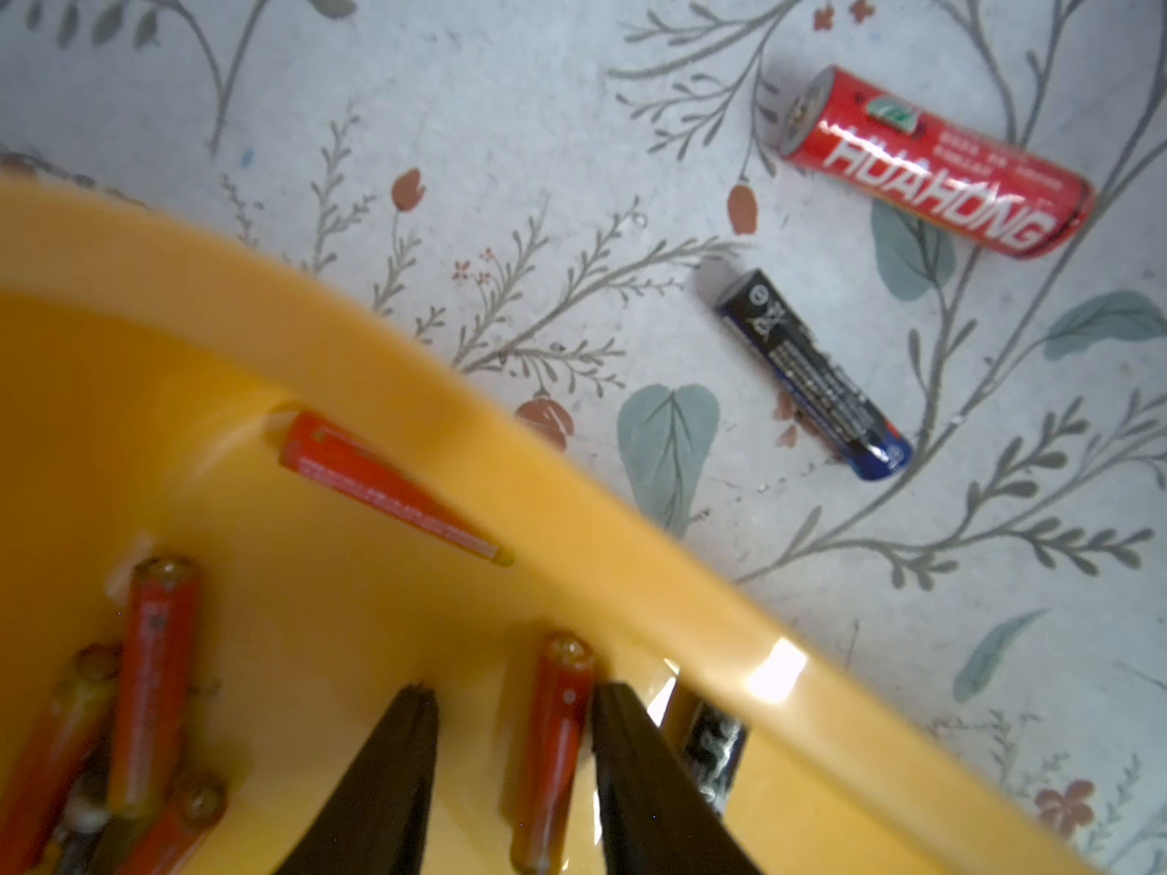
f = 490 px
### Roughly how long would you say the red battery seen at [972, 184] is? No need to be exact.
53 millimeters or so.

### Based on this photo, what's the distance between the orange battery seen at [68, 730] and the dark battery seen at [753, 308]? No need to be exact.
approx 141 millimeters

